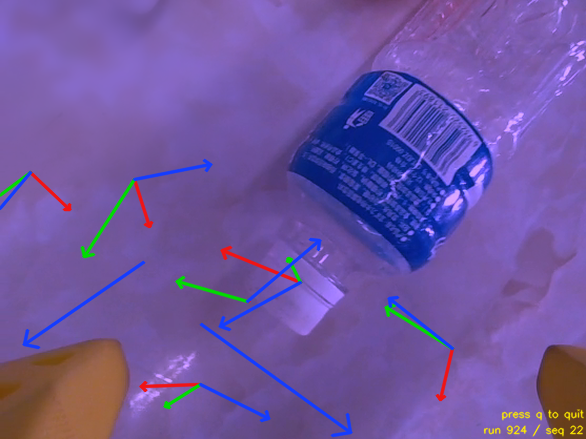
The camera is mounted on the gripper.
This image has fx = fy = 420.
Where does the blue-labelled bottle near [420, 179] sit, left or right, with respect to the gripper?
right
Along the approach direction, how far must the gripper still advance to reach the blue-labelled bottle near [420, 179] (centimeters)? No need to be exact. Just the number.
5
